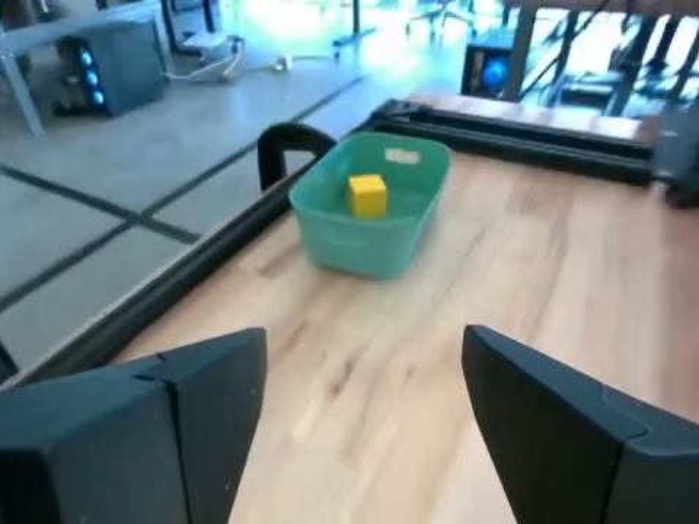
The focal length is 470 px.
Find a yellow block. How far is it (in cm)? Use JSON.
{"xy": [363, 192], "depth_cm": 43.0}
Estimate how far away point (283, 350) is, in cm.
32.5
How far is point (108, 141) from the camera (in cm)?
267.3
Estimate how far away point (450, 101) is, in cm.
67.8
